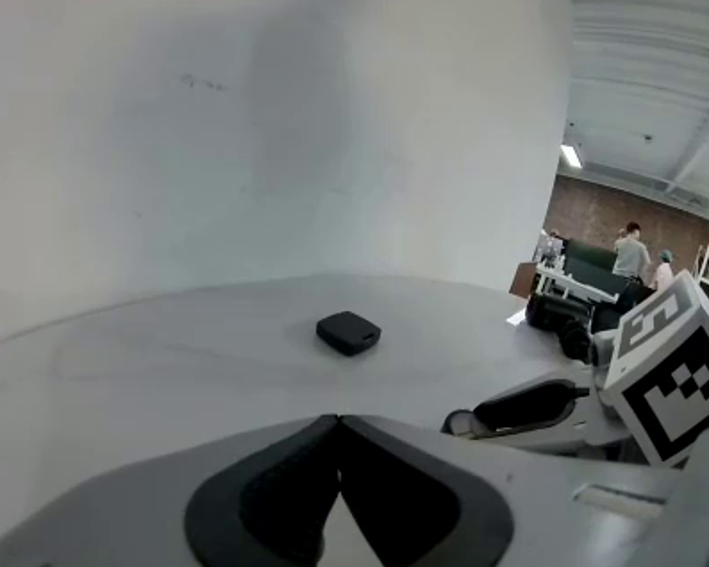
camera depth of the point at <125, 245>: 308 millimetres
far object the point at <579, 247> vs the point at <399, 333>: the point at <579, 247>
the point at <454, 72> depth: 583 millimetres
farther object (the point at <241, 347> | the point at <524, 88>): the point at <524, 88>
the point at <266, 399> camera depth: 232 millimetres
